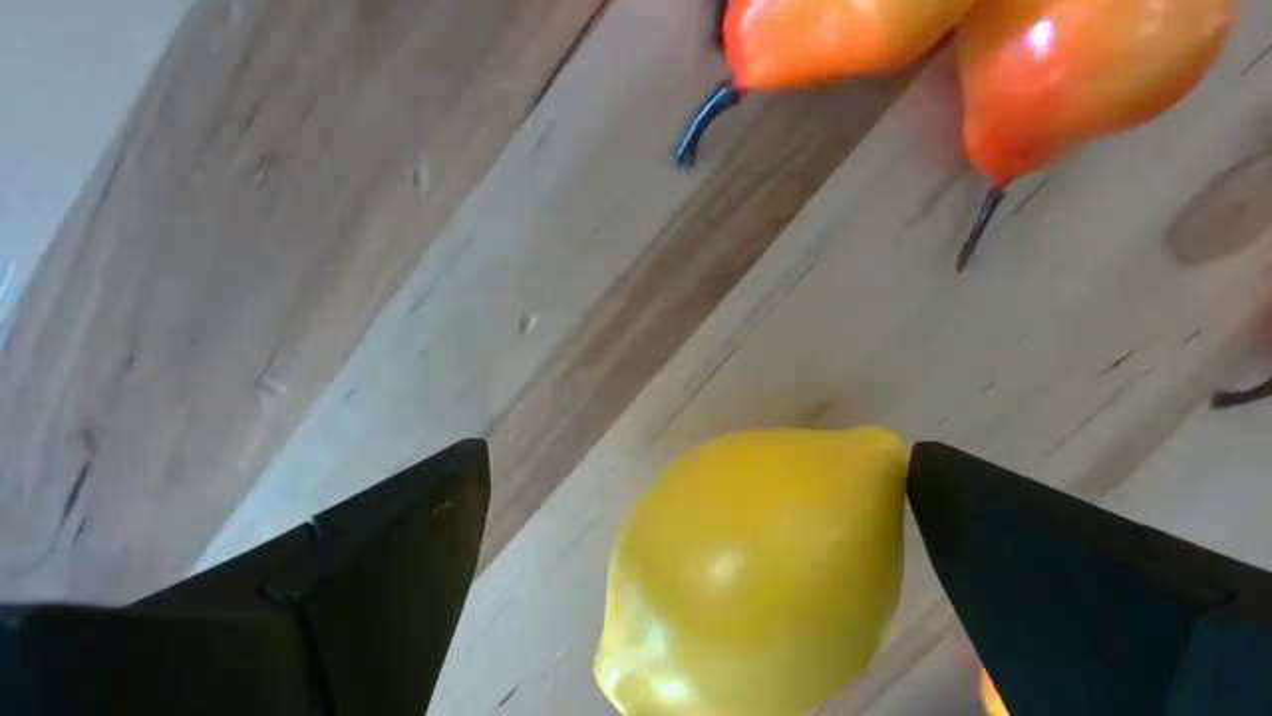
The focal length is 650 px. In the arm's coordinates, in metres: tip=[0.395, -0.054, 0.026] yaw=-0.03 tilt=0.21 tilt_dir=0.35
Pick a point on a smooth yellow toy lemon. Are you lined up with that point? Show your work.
Smooth yellow toy lemon: at (752, 585)
Spot straight below the gripper: (699, 475)
Error right in the image ≈ 0.002 m
Error up in the image ≈ -0.007 m
Image right, in the arm's axes = (cos(yaw), sin(yaw)) = (cos(-0.03), sin(-0.03)) = (1.000, -0.030)
Image up, in the arm's axes = (-sin(yaw), cos(yaw)) = (0.030, 1.000)
Move = error right × image right + error up × image up = 0.002 × (1.000, -0.030) + (-0.007) × (0.030, 1.000) = (0.002, -0.007) m
New position = tip + move = (0.395, -0.054) + (0.002, -0.007) = (0.397, -0.061) m
Length of the move = √(0.002² + (-0.007)²) = 0.007 m
Lined up (within 0.02 m)? 0.007 < 0.02, so yes
